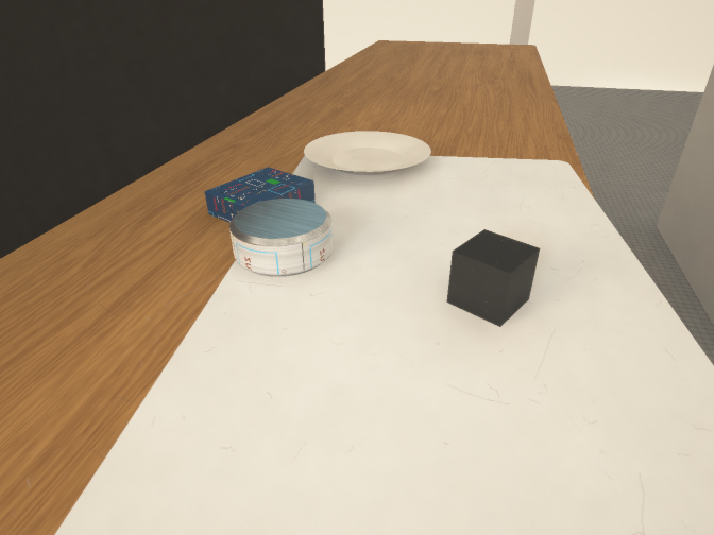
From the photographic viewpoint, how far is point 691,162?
5.576 ft

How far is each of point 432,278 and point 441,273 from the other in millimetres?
11

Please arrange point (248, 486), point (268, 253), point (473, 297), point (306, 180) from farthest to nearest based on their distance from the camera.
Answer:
1. point (306, 180)
2. point (268, 253)
3. point (473, 297)
4. point (248, 486)

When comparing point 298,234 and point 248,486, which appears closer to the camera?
point 248,486

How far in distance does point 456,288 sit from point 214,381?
17.6 centimetres

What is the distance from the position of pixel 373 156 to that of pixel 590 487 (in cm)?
47.9

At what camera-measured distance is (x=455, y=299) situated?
0.35 meters

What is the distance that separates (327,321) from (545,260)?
0.652 feet

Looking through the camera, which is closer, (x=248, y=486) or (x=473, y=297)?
(x=248, y=486)

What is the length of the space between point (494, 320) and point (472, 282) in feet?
0.10

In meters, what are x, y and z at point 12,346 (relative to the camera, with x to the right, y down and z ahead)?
(-0.228, 0.052, 0.325)

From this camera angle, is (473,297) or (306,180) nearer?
(473,297)

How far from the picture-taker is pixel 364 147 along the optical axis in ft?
2.17

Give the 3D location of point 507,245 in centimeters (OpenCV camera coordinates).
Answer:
(10.7, -1.6, 34.4)

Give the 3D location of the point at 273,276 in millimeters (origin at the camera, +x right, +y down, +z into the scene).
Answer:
(-67, 7, 394)

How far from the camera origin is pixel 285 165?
0.62m

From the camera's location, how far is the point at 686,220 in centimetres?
167.5

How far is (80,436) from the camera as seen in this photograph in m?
0.26

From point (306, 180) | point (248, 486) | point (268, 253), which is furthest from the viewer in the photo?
point (306, 180)

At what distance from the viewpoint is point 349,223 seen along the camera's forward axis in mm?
475

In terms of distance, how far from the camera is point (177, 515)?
0.732 feet

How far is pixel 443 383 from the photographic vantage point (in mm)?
291

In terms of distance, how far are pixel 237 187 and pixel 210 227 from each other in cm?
5.0
